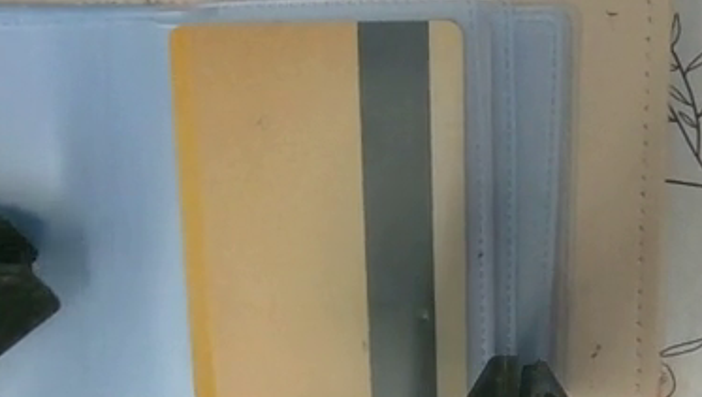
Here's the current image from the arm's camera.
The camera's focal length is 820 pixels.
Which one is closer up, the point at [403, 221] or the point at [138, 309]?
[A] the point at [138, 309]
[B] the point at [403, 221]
B
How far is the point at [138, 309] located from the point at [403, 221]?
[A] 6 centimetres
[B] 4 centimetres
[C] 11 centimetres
A
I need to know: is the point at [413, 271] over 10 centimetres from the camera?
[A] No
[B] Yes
B
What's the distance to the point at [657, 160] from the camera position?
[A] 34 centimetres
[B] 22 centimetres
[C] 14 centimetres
C
